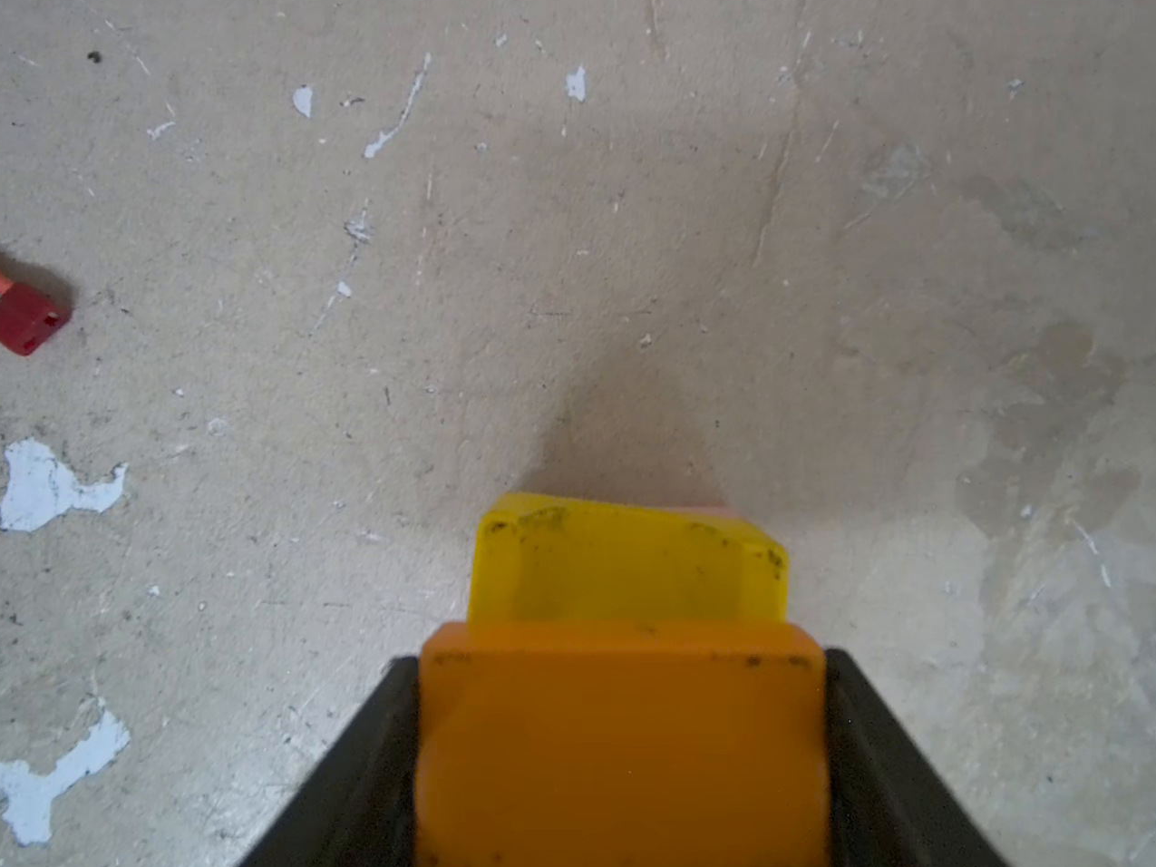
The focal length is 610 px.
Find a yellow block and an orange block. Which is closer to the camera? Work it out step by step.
Yellow block: at (626, 569), depth ≈ 12.0 cm
Orange block: at (622, 754), depth ≈ 8.0 cm
Depths: 8.0 < 12.0
Closer to the camera: orange block
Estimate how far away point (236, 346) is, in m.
0.155
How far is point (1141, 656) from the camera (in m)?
0.158
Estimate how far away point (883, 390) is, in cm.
16.0
